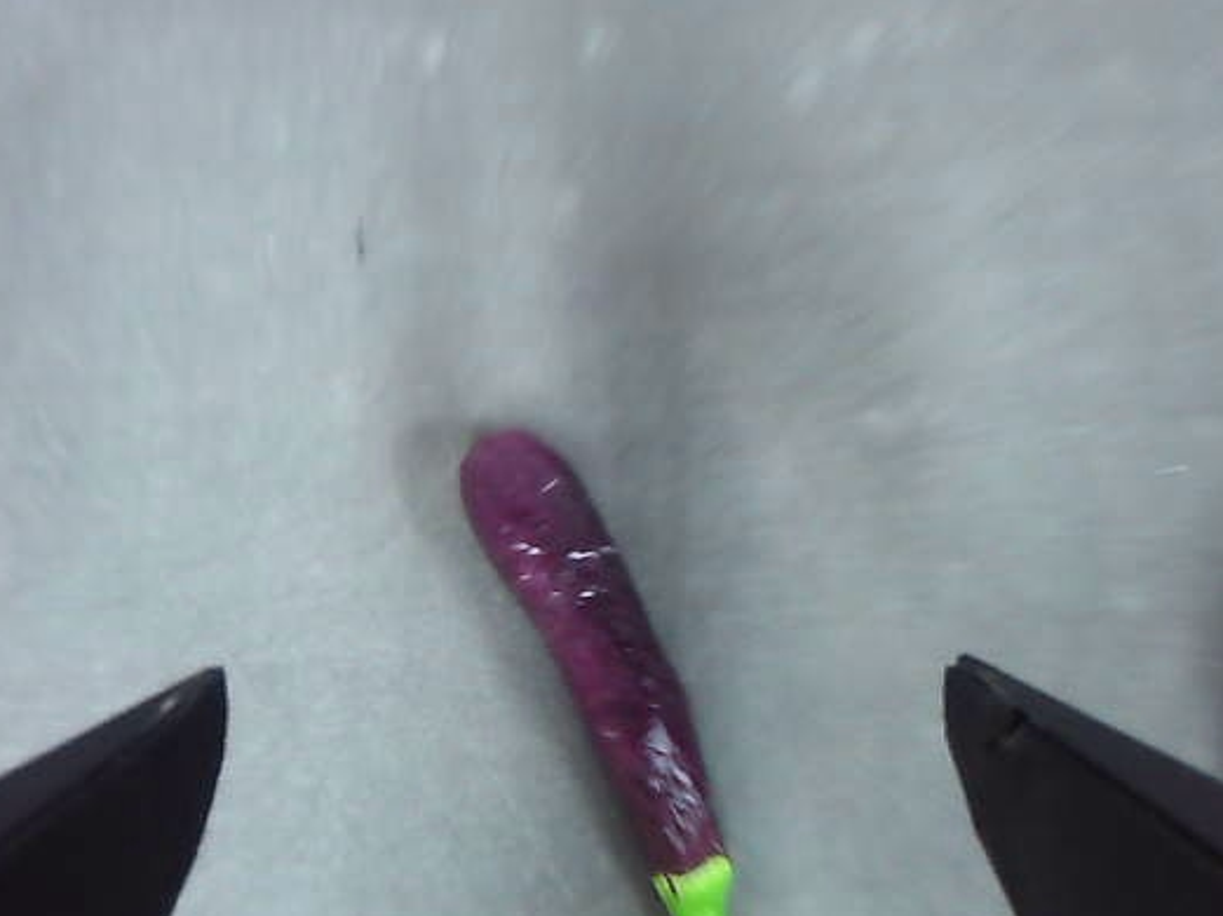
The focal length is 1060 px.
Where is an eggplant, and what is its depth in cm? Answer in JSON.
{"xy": [588, 623], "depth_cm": 31.9}
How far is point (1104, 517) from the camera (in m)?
0.361
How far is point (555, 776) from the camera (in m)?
0.344
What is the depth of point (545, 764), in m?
0.345
